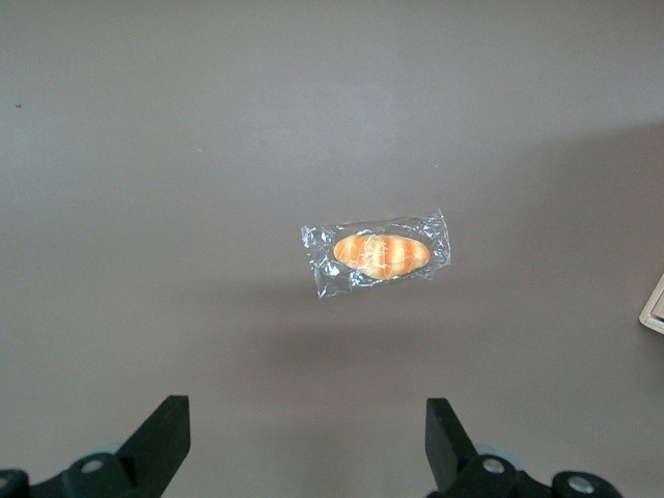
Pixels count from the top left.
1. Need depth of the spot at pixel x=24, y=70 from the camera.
about 541 mm
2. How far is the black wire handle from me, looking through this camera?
The camera can't see the black wire handle from here.
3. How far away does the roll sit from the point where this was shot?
about 538 mm
